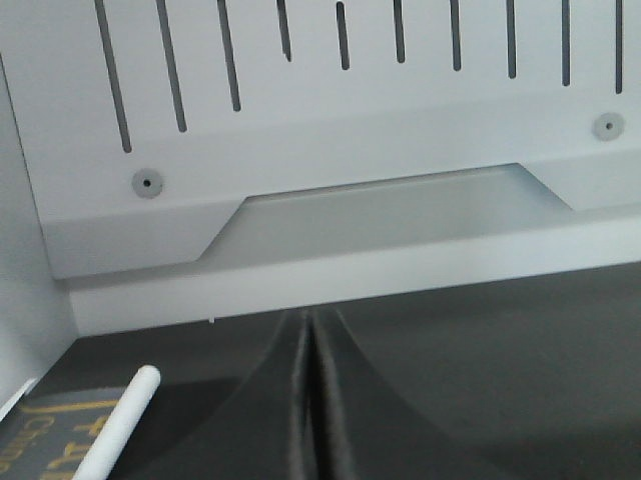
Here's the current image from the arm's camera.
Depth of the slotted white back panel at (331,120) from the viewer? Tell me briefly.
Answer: In camera coordinates, the slotted white back panel at (331,120) has a depth of 87.2 cm.
